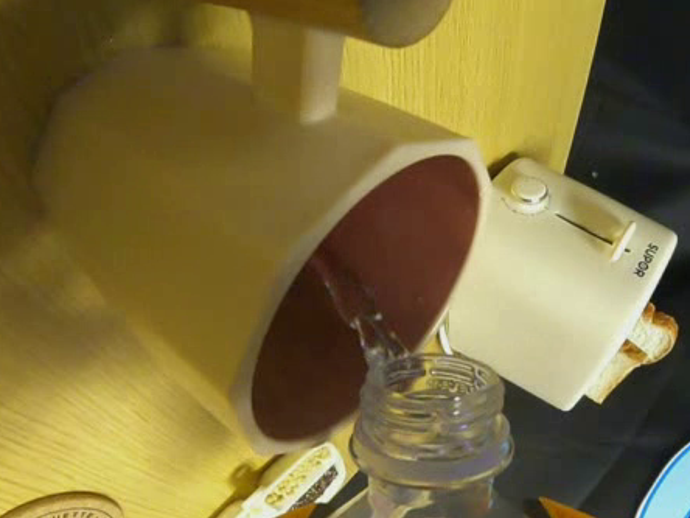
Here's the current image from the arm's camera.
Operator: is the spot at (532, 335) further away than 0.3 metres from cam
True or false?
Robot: True
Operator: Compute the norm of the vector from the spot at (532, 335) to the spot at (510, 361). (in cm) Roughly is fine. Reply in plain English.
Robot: Going straight from the spot at (532, 335) to the spot at (510, 361) covers 7 centimetres.
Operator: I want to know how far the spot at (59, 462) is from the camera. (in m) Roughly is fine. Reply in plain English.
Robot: The distance from the camera to the spot at (59, 462) is 0.18 metres.
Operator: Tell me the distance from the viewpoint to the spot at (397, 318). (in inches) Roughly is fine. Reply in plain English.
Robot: In camera coordinates, the spot at (397, 318) has a depth of 5 inches.
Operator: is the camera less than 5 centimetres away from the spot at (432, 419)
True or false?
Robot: False
